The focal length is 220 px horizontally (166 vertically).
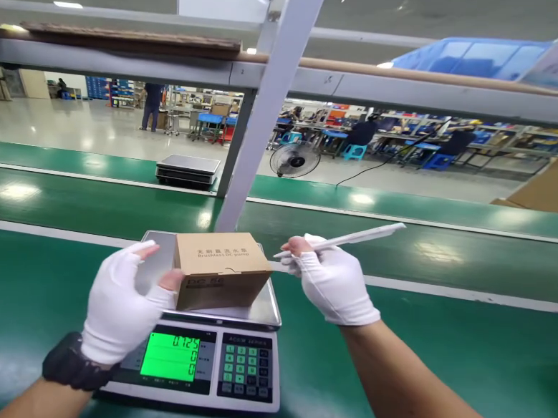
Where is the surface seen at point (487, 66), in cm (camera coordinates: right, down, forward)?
(29.6, -28.8, 44.6)

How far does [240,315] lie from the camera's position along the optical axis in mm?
361

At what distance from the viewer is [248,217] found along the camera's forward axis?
89.6 centimetres

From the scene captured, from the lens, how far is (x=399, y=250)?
37.93 inches

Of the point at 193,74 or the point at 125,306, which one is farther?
the point at 193,74

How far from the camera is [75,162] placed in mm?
4154

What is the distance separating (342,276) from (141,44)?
49.4 centimetres

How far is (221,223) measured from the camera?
0.487 m

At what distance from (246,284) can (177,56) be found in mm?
461

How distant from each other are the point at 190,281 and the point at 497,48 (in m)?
0.612

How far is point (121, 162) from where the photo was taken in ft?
18.294

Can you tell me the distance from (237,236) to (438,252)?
90.2 centimetres

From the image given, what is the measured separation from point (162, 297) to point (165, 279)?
0.074 ft

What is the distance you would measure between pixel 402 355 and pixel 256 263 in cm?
16.6

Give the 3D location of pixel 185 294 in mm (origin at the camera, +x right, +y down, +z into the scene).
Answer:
(-127, 158, 296)

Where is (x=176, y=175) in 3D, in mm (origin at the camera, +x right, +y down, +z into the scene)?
(-426, -188, 876)

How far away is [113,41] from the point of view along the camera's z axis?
25.4 centimetres

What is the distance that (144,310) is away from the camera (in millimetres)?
202

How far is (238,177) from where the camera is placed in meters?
0.416
